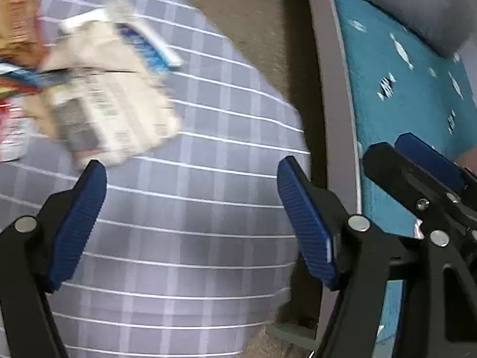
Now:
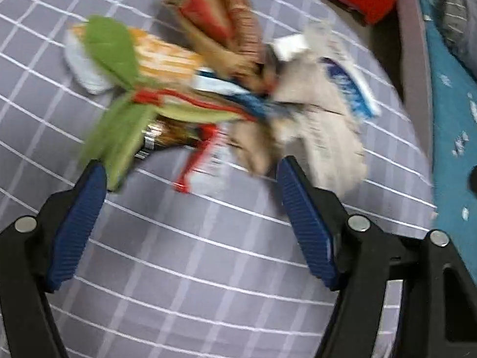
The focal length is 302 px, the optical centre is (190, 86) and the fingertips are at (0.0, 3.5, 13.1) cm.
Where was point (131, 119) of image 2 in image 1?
out of view
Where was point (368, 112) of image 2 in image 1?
[166, 65]
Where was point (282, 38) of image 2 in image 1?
[76, 16]
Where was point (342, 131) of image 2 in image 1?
[137, 88]
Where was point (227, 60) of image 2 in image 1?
out of view
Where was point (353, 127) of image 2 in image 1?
[153, 82]
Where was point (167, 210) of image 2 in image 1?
out of view
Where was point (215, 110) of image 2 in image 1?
out of view
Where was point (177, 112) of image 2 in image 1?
out of view
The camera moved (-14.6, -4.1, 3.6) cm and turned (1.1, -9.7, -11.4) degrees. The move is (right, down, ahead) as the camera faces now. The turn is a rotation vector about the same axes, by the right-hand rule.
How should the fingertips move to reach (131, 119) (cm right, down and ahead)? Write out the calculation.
In image 1: out of view, so can't triangulate
Depth by eye ≈ 18.6 cm
Right of the camera = (x − centre x) × depth / focal length = (131 − 190) × 18.6 / 302 = -3.6 cm
Down from the camera = (y − centre y) × depth / focal length = (119 − 86) × 18.6 / 302 = 2.0 cm
From the fingertips = (right, down, depth) − fingertips = (-3.6, 2.0, 18.6) − (0.0, 3.5, 13.1) = (-3.6, -1.5, 5.5) cm
Would closing now pinch that exact spot? no
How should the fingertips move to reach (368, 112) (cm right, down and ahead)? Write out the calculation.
In image 1: (166, 65)
Lens distortion: too large to triangulate
Depth by eye ≈ 26.1 cm
Right of the camera ≈ 17.6 cm
Down from the camera ≈ 2.6 cm
From the fingertips = (right, down, depth) − fingertips = (17.6, 2.6, 26.1) − (0.0, 3.5, 13.1) = (17.6, -0.9, 13.0) cm
Would closing now pinch that exact spot? no
